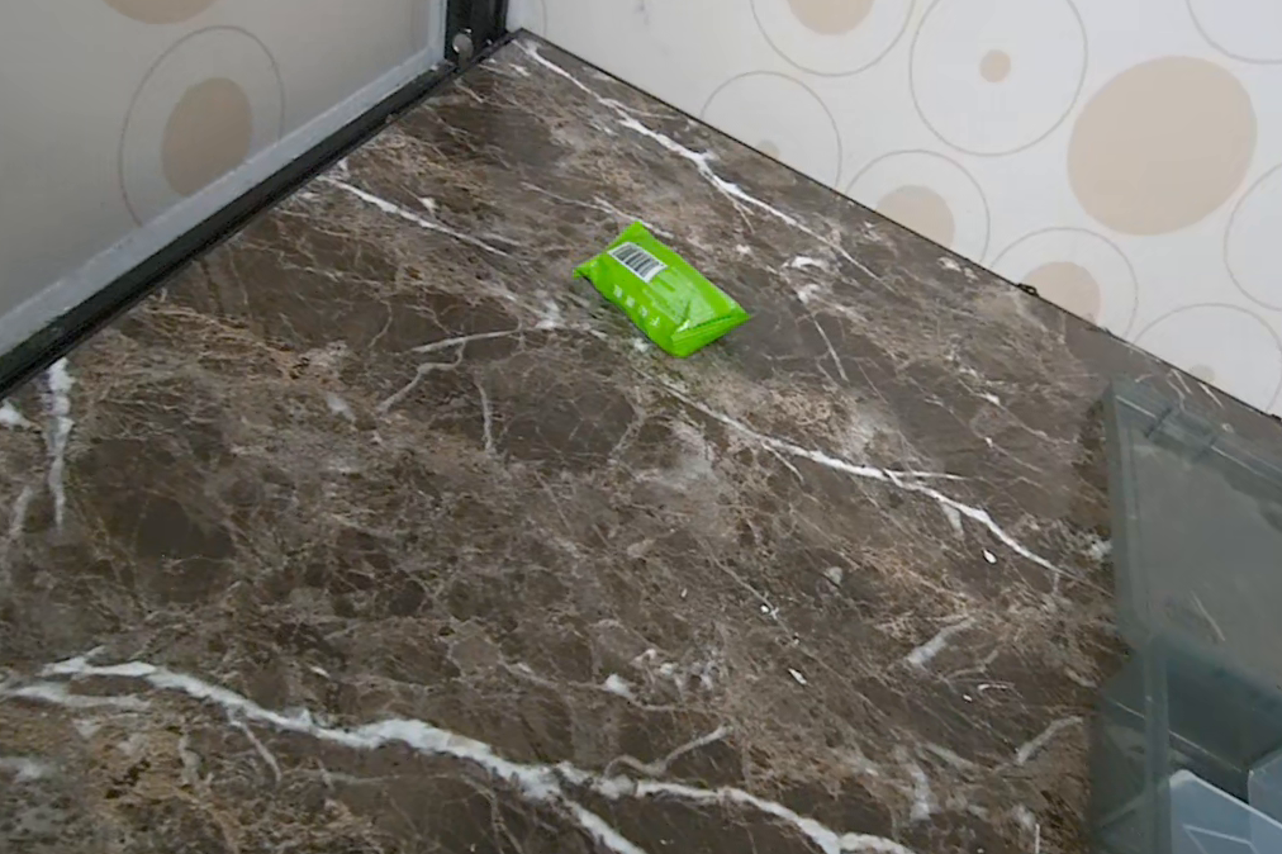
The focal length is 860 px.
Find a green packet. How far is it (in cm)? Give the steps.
Position in the image: (642, 276)
Edges: (607, 249), (715, 339)
Size in the image = √((715 - 607)² + (339 - 249)²) = 141 px
Actual size ≈ 6.7 cm
Depth = focal length · actual size / size in the image = 860 · 6.7 / 141 = 40.9 cm
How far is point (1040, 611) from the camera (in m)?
0.388
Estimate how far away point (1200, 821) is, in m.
0.294
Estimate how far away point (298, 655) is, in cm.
27.2
